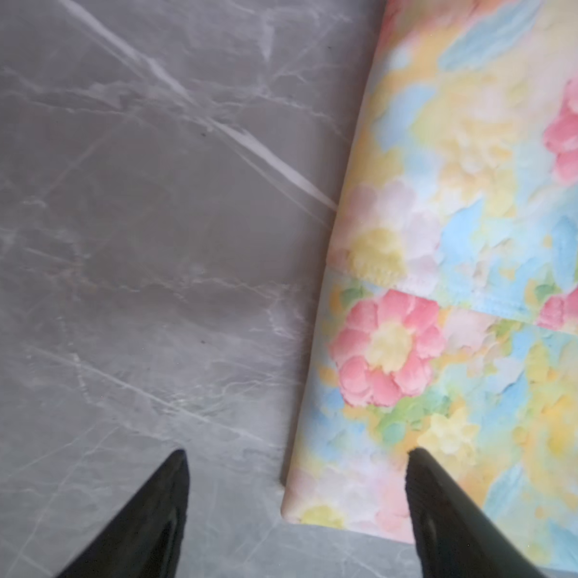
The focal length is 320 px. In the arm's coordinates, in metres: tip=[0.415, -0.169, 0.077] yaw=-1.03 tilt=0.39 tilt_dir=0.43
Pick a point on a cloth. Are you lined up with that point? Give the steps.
Cloth: at (522, 344)
Spot straight below the gripper: (291, 385)
Gap right in the picture ≈ 0.094 m
Gap up in the picture ≈ 0.025 m
Picture right, in the arm's axes = (cos(yaw), sin(yaw)) = (cos(-1.03), sin(-1.03)) = (0.515, -0.857)
Picture up, in the arm's axes = (-sin(yaw), cos(yaw)) = (0.857, 0.515)
Move = gap right * picture right + gap up * picture up = 0.094 * (0.515, -0.857) + 0.025 * (0.857, 0.515) = (0.070, -0.068) m
Goal = tip + move = (0.415, -0.169) + (0.070, -0.068) = (0.485, -0.237) m
Distance to move = sqrt(0.070^2 + (-0.068)^2) = 0.098 m
Lined up (within 0.02 m)? 0.098 >= 0.02, so no
